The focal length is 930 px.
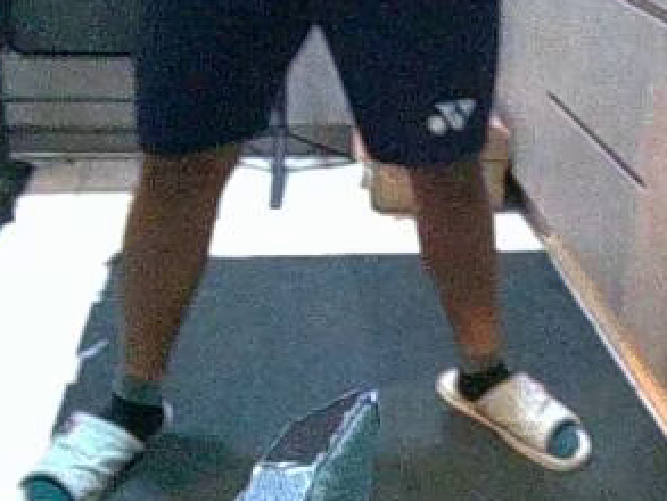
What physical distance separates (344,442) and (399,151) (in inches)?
40.55

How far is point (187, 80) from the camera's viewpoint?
1.036m

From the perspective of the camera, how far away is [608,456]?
129.2cm

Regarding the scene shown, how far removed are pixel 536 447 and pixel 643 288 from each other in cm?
32.8

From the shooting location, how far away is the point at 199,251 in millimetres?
1183

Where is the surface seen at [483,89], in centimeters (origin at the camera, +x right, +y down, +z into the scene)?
(17.7, -18.8, 108.9)

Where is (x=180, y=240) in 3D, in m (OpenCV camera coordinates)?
(-0.179, -0.011, 1.159)

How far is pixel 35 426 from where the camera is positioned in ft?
4.453

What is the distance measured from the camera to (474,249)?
1.239 meters

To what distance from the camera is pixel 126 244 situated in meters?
1.186

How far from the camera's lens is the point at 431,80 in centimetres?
105.0

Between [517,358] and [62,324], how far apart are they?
0.747m

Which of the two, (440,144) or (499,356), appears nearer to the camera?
(440,144)

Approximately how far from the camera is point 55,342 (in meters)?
1.550

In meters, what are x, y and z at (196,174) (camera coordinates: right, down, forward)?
(-0.154, -0.087, 1.117)

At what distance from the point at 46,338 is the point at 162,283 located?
1.502ft

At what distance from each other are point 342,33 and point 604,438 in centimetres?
70.7

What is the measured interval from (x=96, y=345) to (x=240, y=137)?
58.9 cm

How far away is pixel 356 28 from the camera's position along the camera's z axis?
3.389 feet
